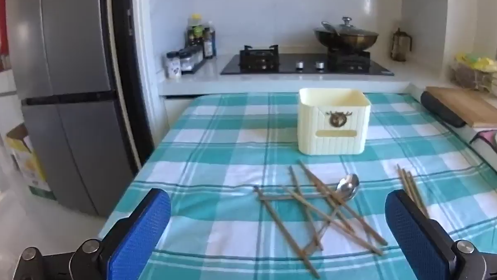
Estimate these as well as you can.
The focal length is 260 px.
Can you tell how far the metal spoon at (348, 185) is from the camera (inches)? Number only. 17.7
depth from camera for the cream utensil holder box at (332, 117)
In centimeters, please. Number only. 54.7
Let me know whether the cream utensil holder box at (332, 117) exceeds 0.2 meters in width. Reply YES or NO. NO
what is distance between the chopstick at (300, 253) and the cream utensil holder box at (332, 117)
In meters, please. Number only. 0.299
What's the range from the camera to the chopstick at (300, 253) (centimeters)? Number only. 34.3
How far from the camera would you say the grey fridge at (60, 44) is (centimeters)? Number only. 80.0
